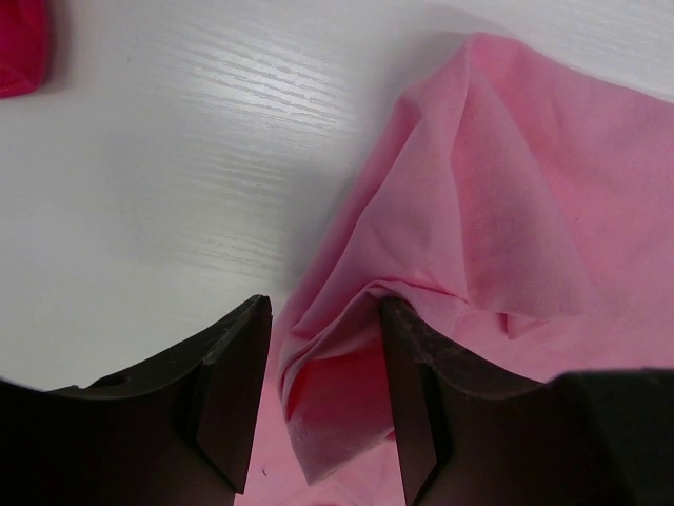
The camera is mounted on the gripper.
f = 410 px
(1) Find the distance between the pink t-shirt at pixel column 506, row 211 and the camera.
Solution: Roughly 13.8 cm.
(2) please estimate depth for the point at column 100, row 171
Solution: Roughly 16.0 cm.
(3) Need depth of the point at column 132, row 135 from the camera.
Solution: Roughly 15.4 cm.
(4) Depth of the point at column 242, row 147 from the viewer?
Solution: Roughly 15.3 cm.
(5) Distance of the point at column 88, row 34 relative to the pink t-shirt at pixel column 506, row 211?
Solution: Roughly 15.7 cm.
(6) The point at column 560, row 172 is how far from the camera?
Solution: Roughly 14.3 cm.
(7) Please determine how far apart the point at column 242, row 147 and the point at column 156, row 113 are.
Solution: Roughly 3.4 cm.
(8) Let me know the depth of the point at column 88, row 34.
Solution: Roughly 14.3 cm.
